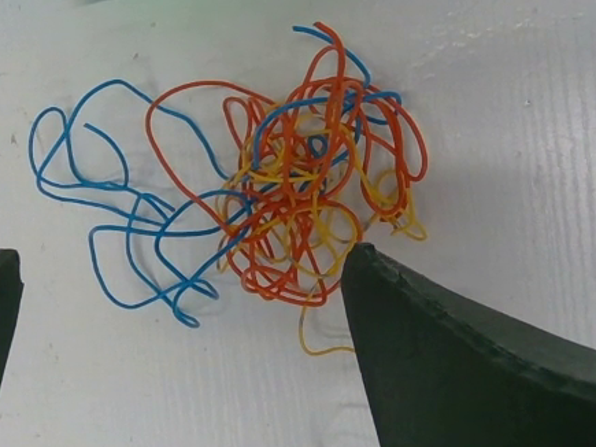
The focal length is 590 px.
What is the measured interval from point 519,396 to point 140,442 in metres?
0.26

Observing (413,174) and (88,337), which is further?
(88,337)

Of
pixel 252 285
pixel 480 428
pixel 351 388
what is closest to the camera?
pixel 480 428

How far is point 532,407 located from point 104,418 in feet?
0.88

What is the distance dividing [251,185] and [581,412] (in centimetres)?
18.2

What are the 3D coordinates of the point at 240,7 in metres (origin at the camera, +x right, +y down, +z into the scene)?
(-0.025, -0.095, 0.255)

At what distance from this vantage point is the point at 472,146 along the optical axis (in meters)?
0.24

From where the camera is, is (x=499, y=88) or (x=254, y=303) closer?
(x=499, y=88)

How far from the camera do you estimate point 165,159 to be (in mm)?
274

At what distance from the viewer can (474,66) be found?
0.770 feet

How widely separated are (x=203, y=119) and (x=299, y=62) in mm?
50

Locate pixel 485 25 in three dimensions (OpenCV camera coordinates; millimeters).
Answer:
(68, -74, 232)

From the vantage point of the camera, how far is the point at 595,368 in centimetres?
8.2

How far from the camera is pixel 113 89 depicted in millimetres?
275

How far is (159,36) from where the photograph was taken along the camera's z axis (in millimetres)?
266

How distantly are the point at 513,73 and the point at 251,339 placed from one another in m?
0.15

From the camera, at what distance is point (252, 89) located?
0.845 feet

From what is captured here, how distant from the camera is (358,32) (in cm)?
24.3

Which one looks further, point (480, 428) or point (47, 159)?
point (47, 159)

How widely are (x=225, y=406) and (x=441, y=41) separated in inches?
7.21

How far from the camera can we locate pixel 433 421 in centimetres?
10.4

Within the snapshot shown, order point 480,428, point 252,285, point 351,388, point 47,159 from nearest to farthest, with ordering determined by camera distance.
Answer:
point 480,428 → point 252,285 → point 351,388 → point 47,159

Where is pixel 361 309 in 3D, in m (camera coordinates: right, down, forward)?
(0.013, 0.019, 0.141)
